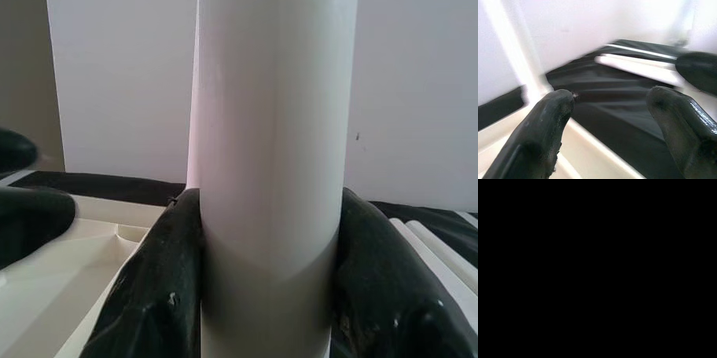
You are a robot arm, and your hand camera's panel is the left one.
distance from camera to the leg at (x=271, y=146) ... 6.0 cm
distance from camera to the spot at (x=65, y=296) ... 29.0 cm
distance from camera to the spot at (x=290, y=239) ... 6.3 cm
distance from camera to the spot at (x=202, y=297) ... 7.5 cm
distance from camera to the spot at (x=66, y=23) ... 52.8 cm
distance from camera to the spot at (x=65, y=270) ... 32.5 cm
distance from camera to the spot at (x=234, y=223) ... 6.5 cm
depth reading for the spot at (x=299, y=278) ... 6.5 cm
